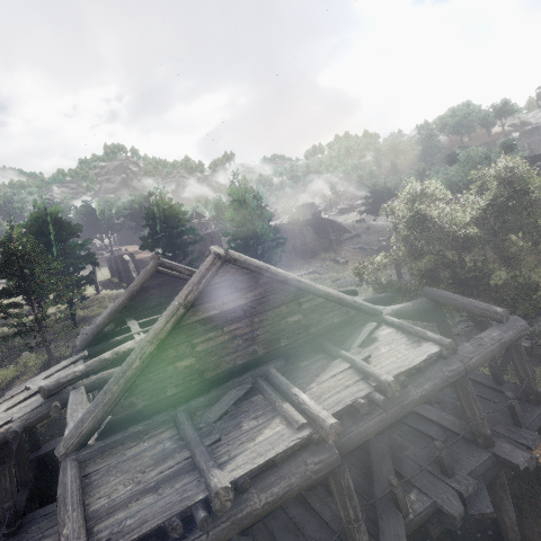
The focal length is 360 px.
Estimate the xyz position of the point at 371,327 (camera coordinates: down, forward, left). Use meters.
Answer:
(1.55, 10.20, -2.78)

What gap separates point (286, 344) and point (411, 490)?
424 centimetres

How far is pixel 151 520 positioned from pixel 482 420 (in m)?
7.76

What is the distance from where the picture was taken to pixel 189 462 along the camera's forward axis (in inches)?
272

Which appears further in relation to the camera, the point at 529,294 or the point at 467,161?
the point at 467,161

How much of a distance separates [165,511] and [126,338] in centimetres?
1126

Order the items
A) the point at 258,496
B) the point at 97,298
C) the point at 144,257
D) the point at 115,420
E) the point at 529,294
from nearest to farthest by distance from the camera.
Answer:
the point at 258,496 → the point at 115,420 → the point at 529,294 → the point at 97,298 → the point at 144,257

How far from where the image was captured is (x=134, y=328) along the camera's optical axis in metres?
17.3

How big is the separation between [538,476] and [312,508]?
22.0 feet

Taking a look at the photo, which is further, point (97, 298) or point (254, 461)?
point (97, 298)

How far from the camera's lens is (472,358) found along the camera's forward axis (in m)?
9.28

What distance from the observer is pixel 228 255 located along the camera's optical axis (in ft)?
28.7

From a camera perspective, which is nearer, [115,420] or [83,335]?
[115,420]

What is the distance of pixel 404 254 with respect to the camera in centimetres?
1511

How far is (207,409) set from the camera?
8186 millimetres

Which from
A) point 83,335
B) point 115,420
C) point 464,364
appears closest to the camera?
point 115,420

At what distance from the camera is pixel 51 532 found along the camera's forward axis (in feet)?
33.0

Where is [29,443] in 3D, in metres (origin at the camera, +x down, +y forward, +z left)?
(6.79, 14.57, 9.52)

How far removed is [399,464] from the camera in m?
9.32

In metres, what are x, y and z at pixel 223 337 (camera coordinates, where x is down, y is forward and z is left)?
(1.60, 8.82, 1.14)

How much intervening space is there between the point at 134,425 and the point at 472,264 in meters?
10.8

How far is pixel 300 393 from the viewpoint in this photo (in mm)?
7982

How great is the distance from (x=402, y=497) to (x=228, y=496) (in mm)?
4006
